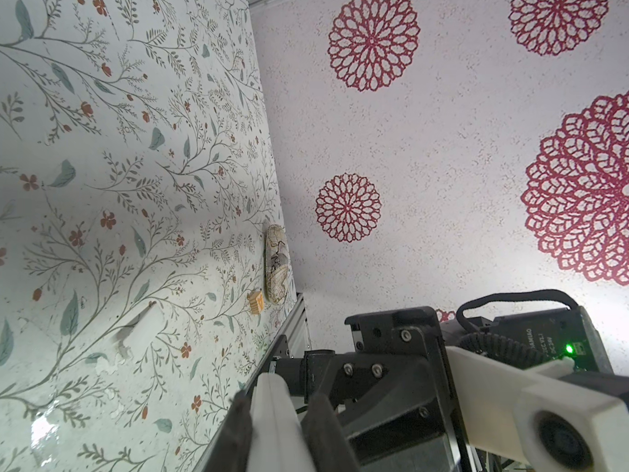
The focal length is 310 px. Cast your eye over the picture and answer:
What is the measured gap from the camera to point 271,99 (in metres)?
0.803

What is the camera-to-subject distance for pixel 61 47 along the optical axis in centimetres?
23.8

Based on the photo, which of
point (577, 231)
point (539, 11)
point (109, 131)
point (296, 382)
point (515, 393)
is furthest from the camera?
point (577, 231)

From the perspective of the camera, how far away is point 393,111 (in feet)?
2.511

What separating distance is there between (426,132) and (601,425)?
722 mm

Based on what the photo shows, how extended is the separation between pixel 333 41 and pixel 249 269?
56.9 centimetres

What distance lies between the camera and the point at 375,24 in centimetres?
74.0

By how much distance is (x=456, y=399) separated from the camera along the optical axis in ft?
0.620

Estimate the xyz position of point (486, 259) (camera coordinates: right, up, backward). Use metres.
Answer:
(0.407, -0.052, -0.785)

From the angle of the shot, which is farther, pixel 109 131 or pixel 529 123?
pixel 529 123

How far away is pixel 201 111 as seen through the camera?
451 mm

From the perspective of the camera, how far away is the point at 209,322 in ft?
1.329

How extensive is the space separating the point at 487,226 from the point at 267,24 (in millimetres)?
715

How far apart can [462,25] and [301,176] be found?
0.474 metres

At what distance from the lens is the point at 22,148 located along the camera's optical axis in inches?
7.83

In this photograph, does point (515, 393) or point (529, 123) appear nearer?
point (515, 393)

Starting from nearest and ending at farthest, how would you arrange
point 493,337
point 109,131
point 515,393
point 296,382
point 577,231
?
point 515,393, point 493,337, point 109,131, point 296,382, point 577,231

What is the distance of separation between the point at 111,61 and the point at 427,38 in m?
0.684

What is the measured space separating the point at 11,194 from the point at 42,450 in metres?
0.166

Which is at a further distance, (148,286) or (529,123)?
(529,123)

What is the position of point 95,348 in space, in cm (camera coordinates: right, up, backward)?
(-18.2, -8.7, -23.7)

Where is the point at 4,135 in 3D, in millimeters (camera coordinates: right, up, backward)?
(-212, 65, -189)

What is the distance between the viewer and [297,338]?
30.77 inches
